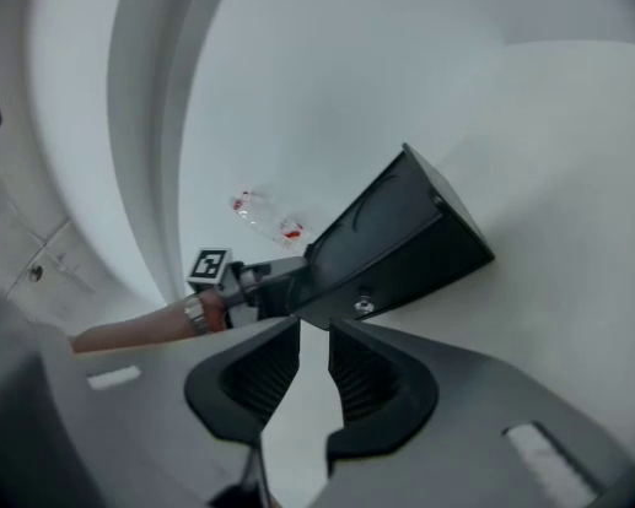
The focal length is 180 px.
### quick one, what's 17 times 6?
102

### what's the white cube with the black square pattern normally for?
A printed marker like that is normally used so a camera can track position and orientation.

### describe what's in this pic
A black gripper points toward a white surface where a person's arm, wearing a metal-banded watch or bracelet, is by a dark angular device with a marker cube, next to a clear plastic wrapper with red bits.

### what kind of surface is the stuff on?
It's on a plain, smooth white surface.

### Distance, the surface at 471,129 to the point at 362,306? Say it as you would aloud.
thirty centimetres

